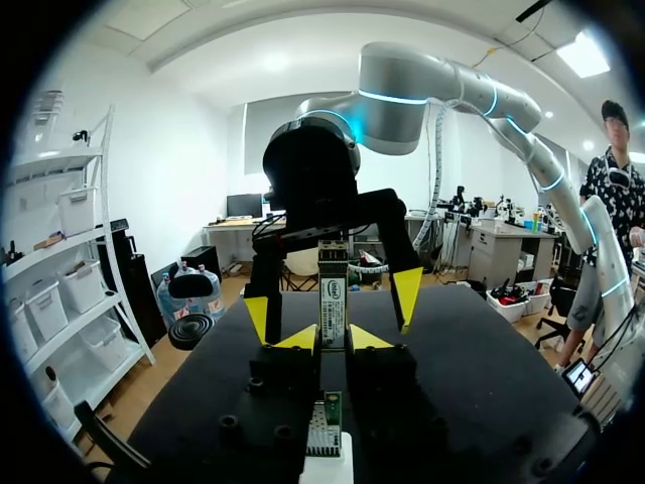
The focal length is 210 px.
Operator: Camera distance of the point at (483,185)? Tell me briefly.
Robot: Along the camera's viewing axis, the point at (483,185) is 243.4 cm out.
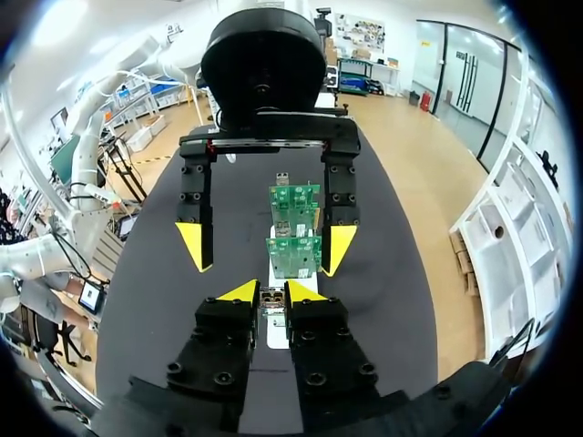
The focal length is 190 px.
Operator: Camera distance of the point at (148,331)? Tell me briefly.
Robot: Along the camera's viewing axis, the point at (148,331) is 24.3 cm out.
